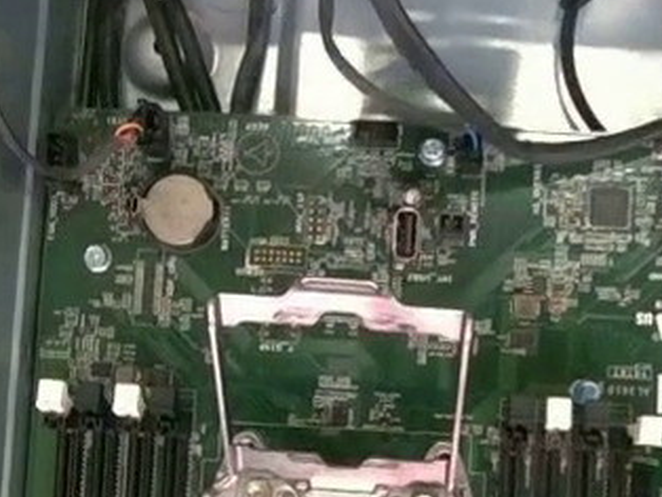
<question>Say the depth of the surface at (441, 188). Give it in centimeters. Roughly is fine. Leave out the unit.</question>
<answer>24</answer>
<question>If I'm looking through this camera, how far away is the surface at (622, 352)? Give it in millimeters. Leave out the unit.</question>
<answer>229</answer>
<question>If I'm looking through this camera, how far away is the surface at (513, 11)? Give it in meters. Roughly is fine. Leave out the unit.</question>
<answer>0.26</answer>
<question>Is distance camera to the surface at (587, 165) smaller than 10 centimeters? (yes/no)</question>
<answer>no</answer>
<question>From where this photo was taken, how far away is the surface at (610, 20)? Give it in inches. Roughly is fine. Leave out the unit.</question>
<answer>10</answer>
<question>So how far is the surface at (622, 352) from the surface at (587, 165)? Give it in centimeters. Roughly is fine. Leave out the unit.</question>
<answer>6</answer>
